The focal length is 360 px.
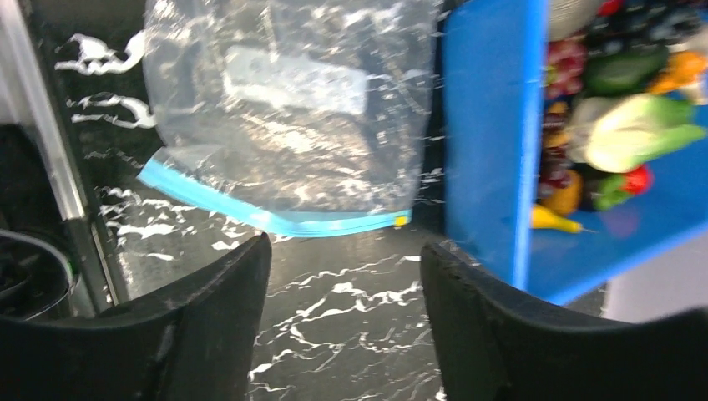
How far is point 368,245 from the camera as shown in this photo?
378mm

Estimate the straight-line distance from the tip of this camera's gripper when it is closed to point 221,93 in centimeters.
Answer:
19.4

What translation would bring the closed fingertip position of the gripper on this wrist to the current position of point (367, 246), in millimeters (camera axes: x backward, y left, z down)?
(-229, -23, 26)

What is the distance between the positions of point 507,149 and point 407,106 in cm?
11.6

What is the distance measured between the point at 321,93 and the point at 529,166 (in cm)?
18.0

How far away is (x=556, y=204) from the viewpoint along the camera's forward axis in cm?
43.8

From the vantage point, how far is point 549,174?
370 mm

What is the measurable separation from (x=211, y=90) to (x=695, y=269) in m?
0.718

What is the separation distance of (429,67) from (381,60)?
0.184ft

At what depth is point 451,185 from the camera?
0.383 metres

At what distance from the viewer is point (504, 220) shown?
29.7cm

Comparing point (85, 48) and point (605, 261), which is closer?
point (85, 48)

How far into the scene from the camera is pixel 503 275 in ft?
1.027

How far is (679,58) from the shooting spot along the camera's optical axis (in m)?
0.368

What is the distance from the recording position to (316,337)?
37.7 centimetres

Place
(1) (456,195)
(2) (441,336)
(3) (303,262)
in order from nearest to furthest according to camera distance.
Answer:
(2) (441,336)
(3) (303,262)
(1) (456,195)

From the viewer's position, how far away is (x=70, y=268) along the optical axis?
24.9 cm

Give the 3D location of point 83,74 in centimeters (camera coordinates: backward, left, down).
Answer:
(-24.0, 17.8, -8.7)

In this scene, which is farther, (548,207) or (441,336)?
(548,207)

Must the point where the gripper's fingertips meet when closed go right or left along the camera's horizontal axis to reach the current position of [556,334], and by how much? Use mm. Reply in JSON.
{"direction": "right", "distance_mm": 32}

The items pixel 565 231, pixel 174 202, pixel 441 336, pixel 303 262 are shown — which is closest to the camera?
pixel 441 336

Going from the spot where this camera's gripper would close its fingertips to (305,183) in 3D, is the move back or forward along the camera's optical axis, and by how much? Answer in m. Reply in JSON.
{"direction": "forward", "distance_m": 0.181}

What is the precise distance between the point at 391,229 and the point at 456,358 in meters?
0.290

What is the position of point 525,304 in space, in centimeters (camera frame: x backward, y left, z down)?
(-8.3, -4.1, 2.3)

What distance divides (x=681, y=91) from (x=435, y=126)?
0.315 meters

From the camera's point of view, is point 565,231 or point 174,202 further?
point 565,231

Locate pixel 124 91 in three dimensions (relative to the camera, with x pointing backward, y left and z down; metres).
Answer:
(-0.253, 0.158, -0.080)
